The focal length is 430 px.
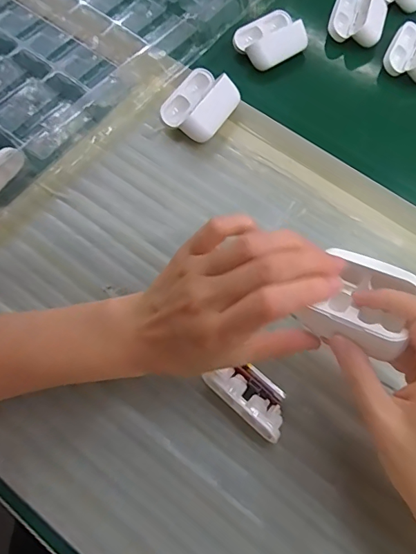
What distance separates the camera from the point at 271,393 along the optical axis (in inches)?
11.58

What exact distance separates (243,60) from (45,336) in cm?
30.9

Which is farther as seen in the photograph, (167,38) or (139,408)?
(167,38)

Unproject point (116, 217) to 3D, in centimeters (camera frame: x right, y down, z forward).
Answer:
(-7.1, -4.9, 35.8)

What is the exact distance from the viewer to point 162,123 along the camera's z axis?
1.246ft

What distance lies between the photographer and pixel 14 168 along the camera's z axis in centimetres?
36.7

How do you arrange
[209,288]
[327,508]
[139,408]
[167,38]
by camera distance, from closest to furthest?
[209,288] → [327,508] → [139,408] → [167,38]

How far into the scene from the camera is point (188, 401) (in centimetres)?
30.6

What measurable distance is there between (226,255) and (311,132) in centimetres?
23.7

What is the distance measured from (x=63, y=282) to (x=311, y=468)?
21.7cm

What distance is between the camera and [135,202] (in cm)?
36.3

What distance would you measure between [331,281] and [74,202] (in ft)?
0.767

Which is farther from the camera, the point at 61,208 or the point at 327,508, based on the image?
the point at 61,208

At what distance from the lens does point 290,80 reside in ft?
1.338

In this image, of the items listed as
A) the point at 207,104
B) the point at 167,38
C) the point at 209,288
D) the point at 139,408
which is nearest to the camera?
the point at 209,288

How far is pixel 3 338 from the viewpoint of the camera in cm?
28.7

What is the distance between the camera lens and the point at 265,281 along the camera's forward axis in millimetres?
209

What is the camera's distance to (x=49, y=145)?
37.8 centimetres

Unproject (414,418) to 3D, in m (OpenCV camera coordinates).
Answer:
(0.107, 0.072, 0.219)

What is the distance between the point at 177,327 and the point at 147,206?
15.3 centimetres

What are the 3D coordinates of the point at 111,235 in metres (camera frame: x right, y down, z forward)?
(-0.074, -0.034, 0.352)

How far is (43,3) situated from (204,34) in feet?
0.531

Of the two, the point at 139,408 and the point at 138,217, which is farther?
the point at 138,217
